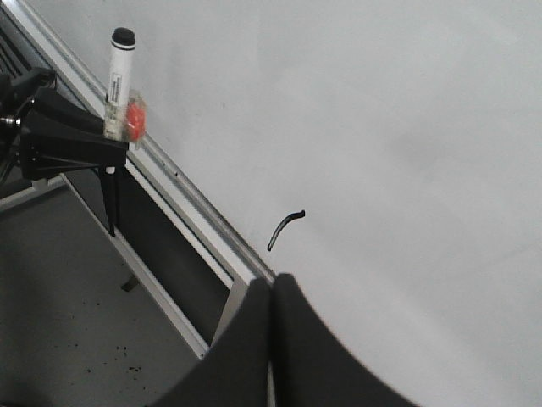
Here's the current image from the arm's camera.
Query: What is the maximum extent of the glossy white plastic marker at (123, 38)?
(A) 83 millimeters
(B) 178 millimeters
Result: A
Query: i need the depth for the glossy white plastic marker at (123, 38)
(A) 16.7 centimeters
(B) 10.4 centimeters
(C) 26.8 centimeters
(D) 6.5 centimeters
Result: C
